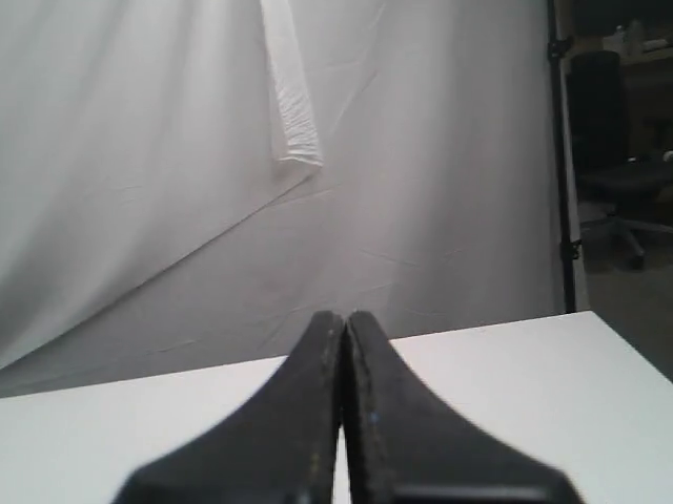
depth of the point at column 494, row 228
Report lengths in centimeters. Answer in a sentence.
The distance between the lens and the point at column 494, row 228 is 118.0 cm.
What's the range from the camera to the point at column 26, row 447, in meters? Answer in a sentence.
The distance between the lens and the point at column 26, row 447 is 0.604 m.
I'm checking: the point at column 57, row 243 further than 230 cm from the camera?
no
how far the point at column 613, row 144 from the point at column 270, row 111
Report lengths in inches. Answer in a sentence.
The real-world distance between the point at column 613, row 144 and the point at column 270, row 111 is approximately 84.1 in.
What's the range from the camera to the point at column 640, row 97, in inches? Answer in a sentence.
Along the camera's viewing axis, the point at column 640, row 97 is 109.4 in out.
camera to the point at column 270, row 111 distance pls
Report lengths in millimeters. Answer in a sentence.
The distance from the camera to the point at column 270, row 111 is 1087 mm.
